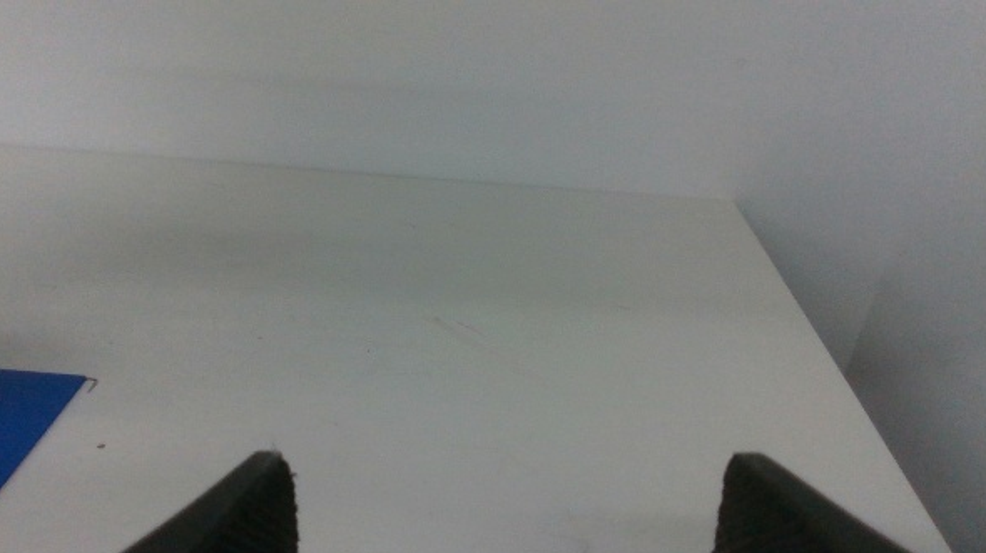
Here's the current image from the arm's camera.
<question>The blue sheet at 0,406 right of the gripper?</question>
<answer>No</answer>
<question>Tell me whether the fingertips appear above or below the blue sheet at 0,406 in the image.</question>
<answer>Below</answer>
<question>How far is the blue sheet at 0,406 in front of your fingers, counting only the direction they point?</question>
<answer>20.8 centimeters</answer>
